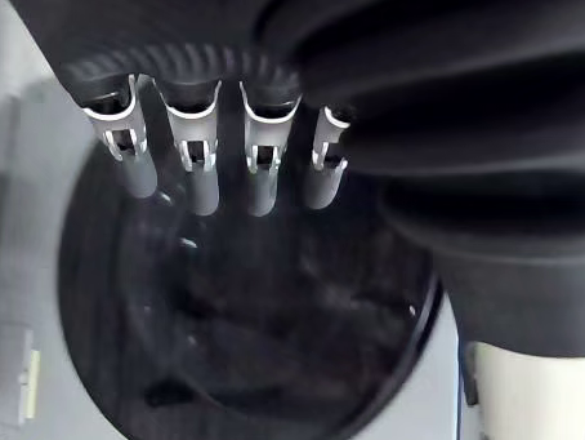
The z-distance from the camera to the surface at 139,403 is 39.3 cm.
Relative to the camera, the surface at 88,155 sits at a depth of 49.4 cm.
Of the two, the surface at 68,417 and the surface at 208,160, the farther is the surface at 68,417.
The camera sees the surface at 421,380 at a depth of 28.5 cm.
